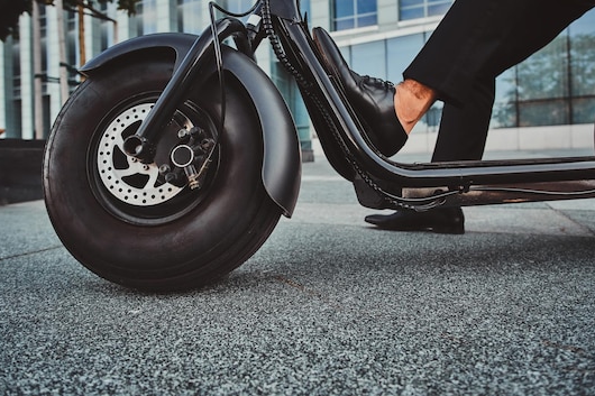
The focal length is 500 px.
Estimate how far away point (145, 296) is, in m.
0.906
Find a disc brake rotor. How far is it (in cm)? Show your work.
Position in the image: (129, 167)
Endpoints: (119, 114), (143, 205)
Size in pixels = √((143 - 119)² + (205 - 114)²) = 94 px
Physical size ≈ 17.4 cm
Distance from the camera = focal length × physical size / size in pixels = 500 × 17.4 / 94 = 92.6 cm
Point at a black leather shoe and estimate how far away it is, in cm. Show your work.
Position in the image: (365, 98)
Endpoints: (314, 28), (401, 147)
Size in pixels = √((401 - 314)² + (147 - 28)²) = 147 px
Physical size ≈ 29.0 cm
Distance from the camera = focal length × physical size / size in pixels = 500 × 29.0 / 147 = 98.6 cm
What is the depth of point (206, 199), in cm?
90.0
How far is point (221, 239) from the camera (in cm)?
87.0
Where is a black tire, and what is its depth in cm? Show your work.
Position in the image: (139, 215)
Endpoints: (54, 126), (258, 247)
Size in pixels = √((258 - 54)² + (247 - 126)²) = 237 px
Physical size ≈ 42.8 cm
Distance from the camera = focal length × physical size / size in pixels = 500 × 42.8 / 237 = 90.3 cm
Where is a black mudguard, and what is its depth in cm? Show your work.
Position in the image: (262, 101)
Endpoints: (143, 36), (300, 162)
Size in pixels = √((300 - 143)² + (162 - 36)²) = 201 px
Physical size ≈ 36.3 cm
Distance from the camera = focal length × physical size / size in pixels = 500 × 36.3 / 201 = 90.3 cm
